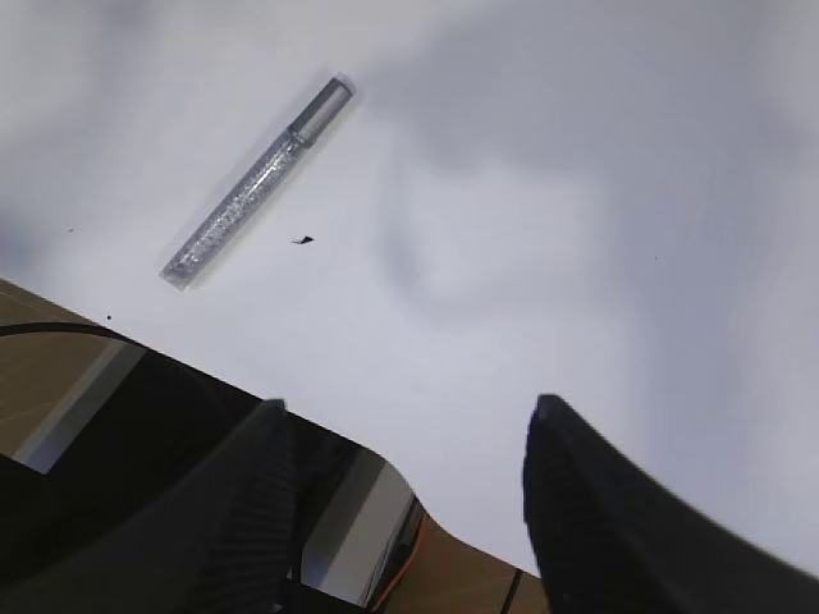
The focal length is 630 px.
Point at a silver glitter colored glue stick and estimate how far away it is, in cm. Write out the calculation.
Location: (260, 182)
Edge pixels: (171, 283), (345, 84)
Size in the image = sqrt((345 - 171)**2 + (283 - 84)**2) = 264 px
Physical size ~ 12.9 cm
Depth = focal length * physical size / size in the image = 630 * 12.9 / 264 = 30.8 cm
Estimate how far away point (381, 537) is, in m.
0.777
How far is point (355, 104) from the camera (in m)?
0.296
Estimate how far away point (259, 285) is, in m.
0.318
